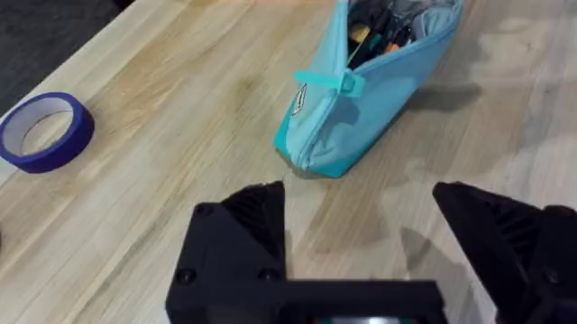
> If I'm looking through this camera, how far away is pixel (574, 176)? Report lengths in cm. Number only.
29.7
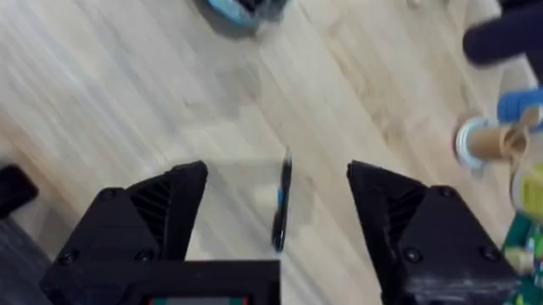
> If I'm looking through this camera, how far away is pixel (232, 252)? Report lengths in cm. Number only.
42.1
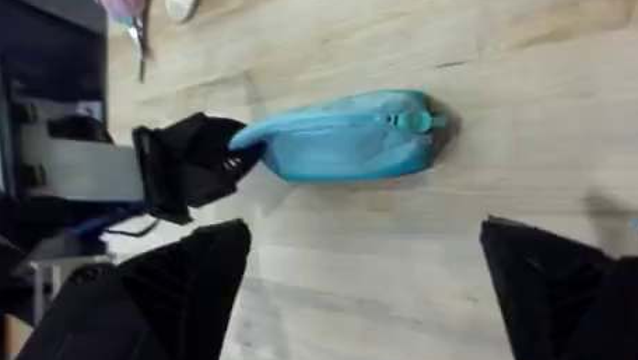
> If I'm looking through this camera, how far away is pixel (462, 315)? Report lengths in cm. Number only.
44.2
